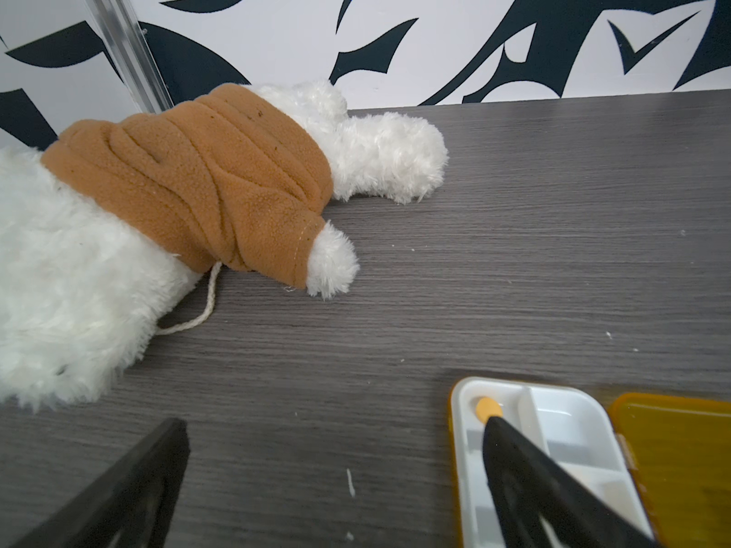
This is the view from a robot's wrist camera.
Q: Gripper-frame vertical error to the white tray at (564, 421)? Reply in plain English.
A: You'd move 3.4 centimeters down.
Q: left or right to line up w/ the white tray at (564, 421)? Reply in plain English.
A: I'm going with right.
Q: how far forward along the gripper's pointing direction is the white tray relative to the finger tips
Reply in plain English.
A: Something like 3.1 centimeters.
